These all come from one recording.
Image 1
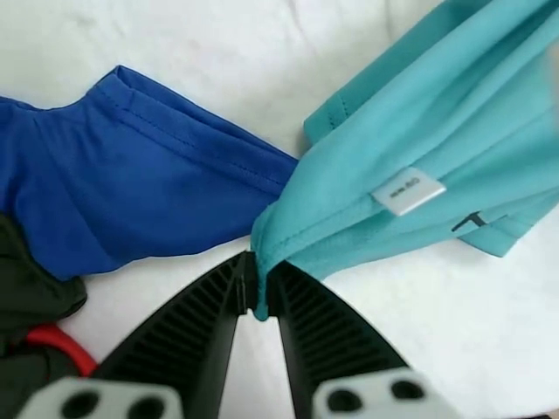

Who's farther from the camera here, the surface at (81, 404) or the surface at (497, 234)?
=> surface at (497, 234)
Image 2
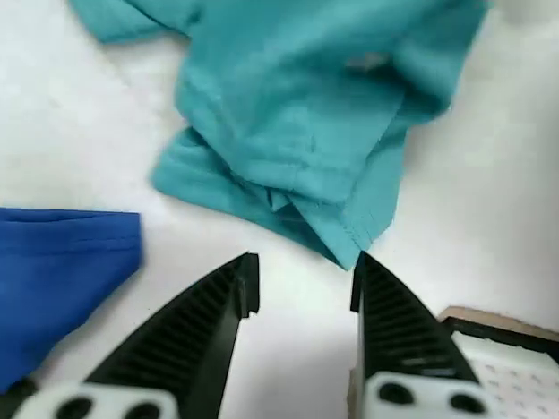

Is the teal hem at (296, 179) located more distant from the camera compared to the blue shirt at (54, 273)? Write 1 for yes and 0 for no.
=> 0
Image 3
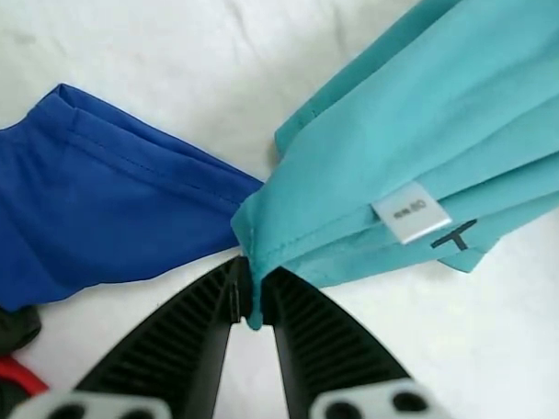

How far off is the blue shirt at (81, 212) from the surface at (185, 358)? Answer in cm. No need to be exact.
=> 12
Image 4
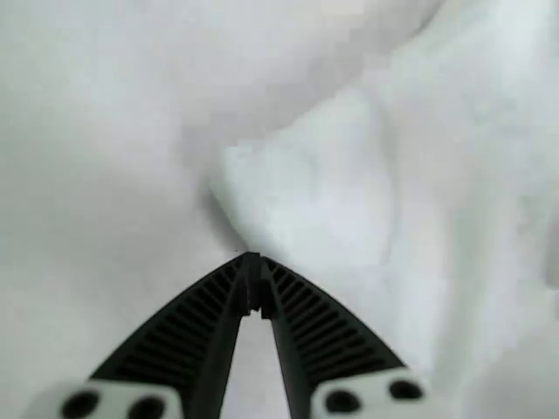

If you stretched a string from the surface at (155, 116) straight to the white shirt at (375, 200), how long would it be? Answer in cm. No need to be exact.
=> 9
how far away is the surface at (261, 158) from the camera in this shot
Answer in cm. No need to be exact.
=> 14
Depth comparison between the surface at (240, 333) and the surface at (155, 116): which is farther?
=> surface at (240, 333)
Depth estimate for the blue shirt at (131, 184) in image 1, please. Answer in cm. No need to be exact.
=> 18
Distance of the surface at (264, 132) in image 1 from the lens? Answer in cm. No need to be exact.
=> 18
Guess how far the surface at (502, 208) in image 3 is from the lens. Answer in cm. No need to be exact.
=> 15
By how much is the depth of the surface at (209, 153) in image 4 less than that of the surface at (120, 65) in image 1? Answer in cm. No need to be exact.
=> 4
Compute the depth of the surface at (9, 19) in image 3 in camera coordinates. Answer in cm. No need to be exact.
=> 18
